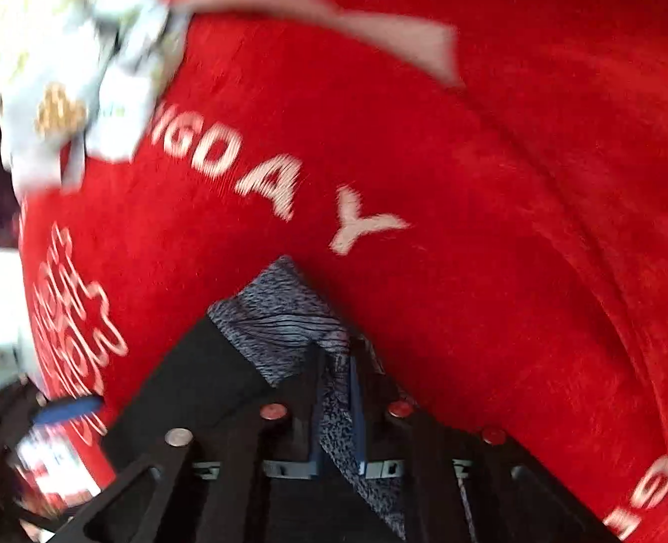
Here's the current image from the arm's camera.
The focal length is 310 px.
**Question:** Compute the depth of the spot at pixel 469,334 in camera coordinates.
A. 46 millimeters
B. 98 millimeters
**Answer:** B

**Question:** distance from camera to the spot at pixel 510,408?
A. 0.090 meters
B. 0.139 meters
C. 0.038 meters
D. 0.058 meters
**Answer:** A

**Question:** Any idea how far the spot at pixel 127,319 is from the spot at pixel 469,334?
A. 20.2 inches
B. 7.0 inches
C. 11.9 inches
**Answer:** B

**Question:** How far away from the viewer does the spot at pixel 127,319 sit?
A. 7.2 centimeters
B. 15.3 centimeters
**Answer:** B

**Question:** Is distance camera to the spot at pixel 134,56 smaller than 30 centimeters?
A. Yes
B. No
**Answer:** A

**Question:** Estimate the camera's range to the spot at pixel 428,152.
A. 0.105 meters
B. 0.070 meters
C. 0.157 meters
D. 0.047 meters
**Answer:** A

